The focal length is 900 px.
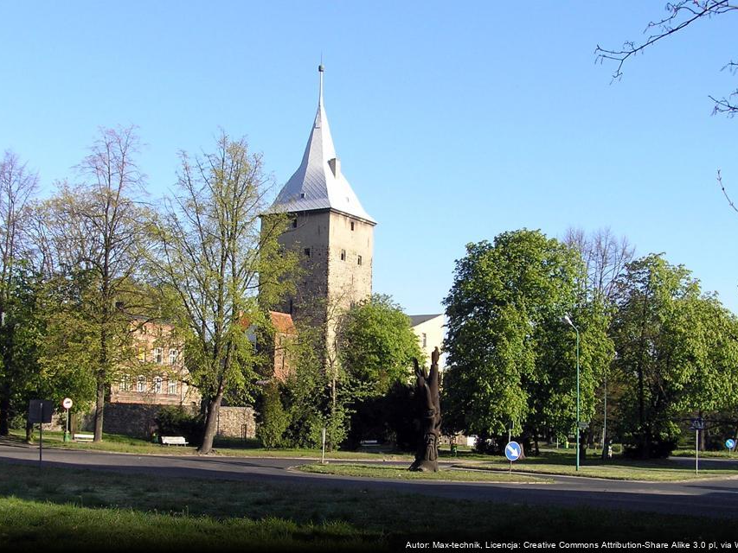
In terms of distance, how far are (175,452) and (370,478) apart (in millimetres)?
18316

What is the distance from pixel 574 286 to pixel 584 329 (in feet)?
9.56

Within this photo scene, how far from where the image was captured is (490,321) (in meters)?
48.0

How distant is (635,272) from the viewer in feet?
173

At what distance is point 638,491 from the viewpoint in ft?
84.4

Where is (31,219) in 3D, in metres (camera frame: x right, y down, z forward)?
(-17.95, -3.01, 47.73)

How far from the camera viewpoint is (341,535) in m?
11.4

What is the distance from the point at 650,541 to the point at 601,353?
3964cm

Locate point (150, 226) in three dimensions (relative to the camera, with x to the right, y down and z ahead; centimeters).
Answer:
(-1058, -240, 4343)

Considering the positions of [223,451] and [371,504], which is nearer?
[371,504]

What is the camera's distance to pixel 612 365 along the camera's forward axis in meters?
52.6

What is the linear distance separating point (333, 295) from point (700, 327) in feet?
118

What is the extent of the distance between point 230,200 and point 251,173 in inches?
69.4

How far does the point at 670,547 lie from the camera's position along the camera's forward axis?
1020cm

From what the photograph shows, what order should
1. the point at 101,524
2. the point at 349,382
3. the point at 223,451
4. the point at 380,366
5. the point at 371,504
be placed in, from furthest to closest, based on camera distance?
the point at 380,366 > the point at 349,382 > the point at 223,451 > the point at 371,504 > the point at 101,524

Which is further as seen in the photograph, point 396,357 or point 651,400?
point 396,357

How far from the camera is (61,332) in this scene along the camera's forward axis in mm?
43352

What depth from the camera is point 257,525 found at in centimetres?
1246

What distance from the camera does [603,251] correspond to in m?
60.6

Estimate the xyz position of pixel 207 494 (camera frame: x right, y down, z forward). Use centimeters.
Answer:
(-317, 428, 1761)

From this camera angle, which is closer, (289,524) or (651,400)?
(289,524)

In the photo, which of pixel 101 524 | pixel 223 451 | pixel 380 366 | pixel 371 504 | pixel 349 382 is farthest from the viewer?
pixel 380 366

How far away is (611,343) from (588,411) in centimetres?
400
